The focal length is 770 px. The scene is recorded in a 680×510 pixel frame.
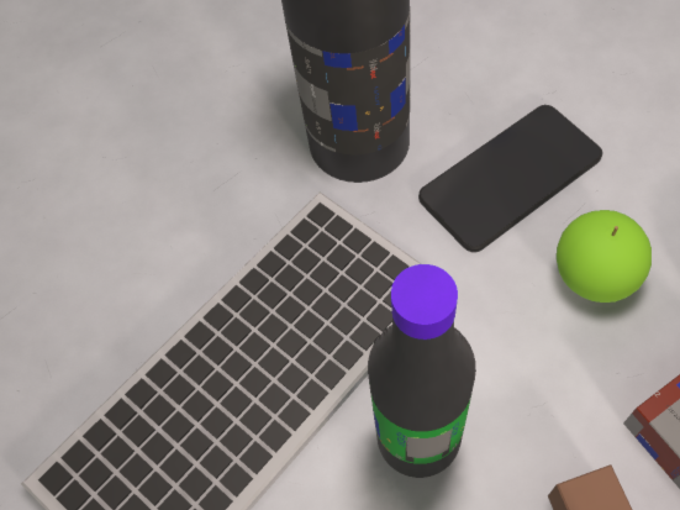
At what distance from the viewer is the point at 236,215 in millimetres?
647

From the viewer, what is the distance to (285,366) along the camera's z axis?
56.6cm

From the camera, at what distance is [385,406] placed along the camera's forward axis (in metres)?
0.419

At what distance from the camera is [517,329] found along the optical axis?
57.9 cm

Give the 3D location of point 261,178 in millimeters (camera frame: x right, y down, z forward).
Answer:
(-66, -65, 663)

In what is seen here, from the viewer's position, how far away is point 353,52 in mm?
516

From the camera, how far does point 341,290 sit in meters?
0.587

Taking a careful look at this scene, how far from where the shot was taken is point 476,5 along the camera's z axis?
741 mm

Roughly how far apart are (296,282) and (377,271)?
0.062 metres

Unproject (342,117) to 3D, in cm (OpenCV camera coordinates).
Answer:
(0.2, -10.2, 57.8)

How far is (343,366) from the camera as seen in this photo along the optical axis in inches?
22.11

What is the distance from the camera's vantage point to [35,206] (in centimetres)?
66.6

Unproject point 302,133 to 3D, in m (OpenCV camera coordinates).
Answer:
(-0.032, -0.106, 0.682)
